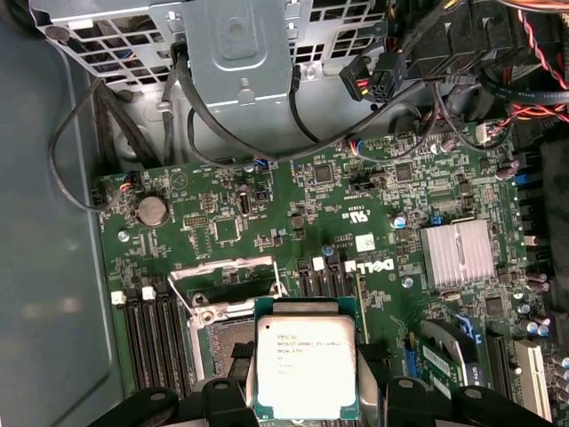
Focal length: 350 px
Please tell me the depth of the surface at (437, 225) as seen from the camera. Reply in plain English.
The distance from the camera to the surface at (437, 225) is 25.0 cm.

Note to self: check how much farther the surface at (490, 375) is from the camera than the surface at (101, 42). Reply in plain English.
The front-to-back separation from the surface at (101, 42) back to the surface at (490, 375) is 5.7 cm.

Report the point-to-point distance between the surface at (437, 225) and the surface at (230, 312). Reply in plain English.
Taking depth into account, the surface at (437, 225) and the surface at (230, 312) are 15.8 cm apart.

